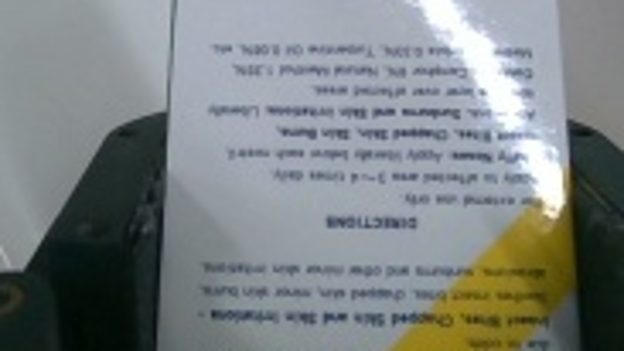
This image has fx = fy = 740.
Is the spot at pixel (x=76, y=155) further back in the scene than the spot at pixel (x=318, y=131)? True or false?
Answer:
True.
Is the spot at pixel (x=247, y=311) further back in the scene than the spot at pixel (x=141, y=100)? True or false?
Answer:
False.
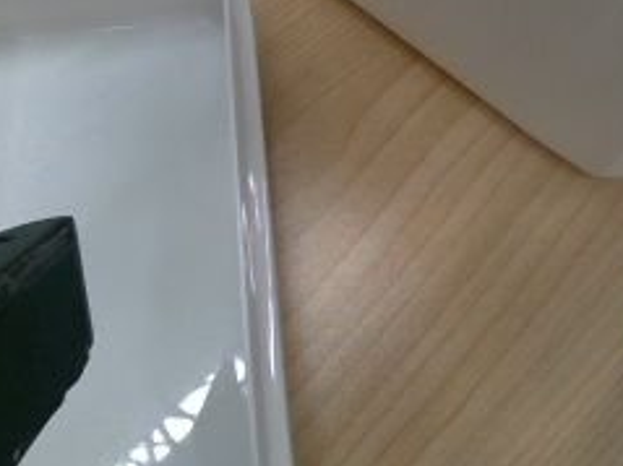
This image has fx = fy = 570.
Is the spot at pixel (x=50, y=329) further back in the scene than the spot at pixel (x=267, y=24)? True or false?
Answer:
False.
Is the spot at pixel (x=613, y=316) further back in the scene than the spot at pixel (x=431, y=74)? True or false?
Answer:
False.
